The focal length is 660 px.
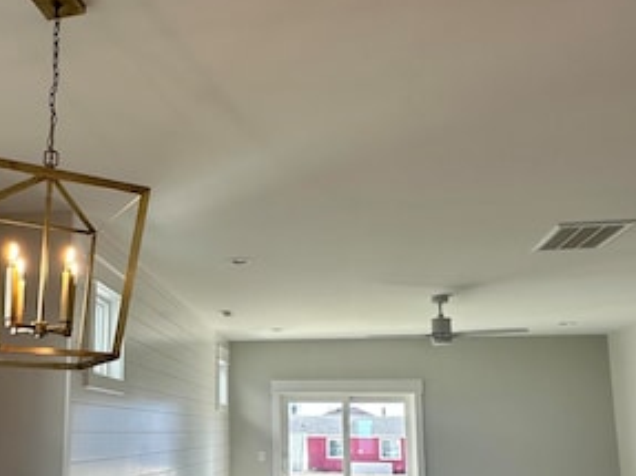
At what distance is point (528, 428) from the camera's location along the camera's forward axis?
861 cm

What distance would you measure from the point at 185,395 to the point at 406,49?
4.61 m

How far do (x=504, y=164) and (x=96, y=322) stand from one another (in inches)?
103

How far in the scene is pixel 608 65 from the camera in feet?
8.33

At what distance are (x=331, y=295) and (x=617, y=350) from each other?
4.43 m

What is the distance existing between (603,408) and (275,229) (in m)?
6.30

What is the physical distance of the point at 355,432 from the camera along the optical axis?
880cm

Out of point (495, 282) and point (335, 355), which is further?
point (335, 355)

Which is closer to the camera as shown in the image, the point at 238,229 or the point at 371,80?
the point at 371,80

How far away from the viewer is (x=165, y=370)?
5385 millimetres

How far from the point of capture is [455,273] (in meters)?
5.37

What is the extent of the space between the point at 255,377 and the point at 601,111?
6.77 m

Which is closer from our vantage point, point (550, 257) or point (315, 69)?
point (315, 69)

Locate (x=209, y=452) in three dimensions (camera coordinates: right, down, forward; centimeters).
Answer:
(-125, 247, 724)

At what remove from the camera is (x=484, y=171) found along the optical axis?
339cm

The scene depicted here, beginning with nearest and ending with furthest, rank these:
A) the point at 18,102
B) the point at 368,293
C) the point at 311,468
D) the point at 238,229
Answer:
the point at 18,102 → the point at 238,229 → the point at 368,293 → the point at 311,468

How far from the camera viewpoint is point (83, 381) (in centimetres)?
351

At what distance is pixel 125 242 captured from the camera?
4.25 m

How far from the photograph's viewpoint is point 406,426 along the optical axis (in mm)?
8770

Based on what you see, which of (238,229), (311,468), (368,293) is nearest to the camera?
(238,229)

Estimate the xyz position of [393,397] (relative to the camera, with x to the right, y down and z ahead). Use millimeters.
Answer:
(948, 2138, 8843)

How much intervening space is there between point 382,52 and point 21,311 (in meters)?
1.51

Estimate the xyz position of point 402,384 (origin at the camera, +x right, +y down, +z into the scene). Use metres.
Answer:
(1.05, 1.94, 8.79)
